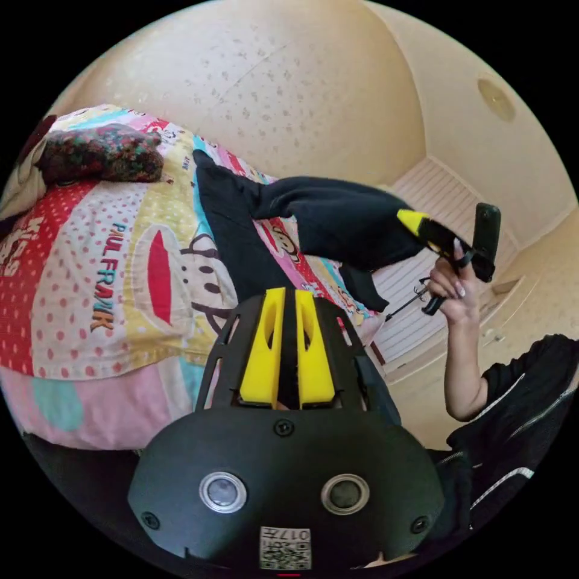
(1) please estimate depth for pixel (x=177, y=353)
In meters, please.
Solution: 0.155
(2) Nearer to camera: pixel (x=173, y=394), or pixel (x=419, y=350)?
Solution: pixel (x=173, y=394)
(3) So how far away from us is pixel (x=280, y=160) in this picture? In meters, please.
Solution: 1.449
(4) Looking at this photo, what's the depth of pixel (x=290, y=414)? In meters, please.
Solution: 0.050
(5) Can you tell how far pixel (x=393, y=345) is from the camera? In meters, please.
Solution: 2.492
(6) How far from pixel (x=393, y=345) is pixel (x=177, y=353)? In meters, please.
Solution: 3.077
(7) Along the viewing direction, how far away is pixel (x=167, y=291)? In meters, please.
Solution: 0.182
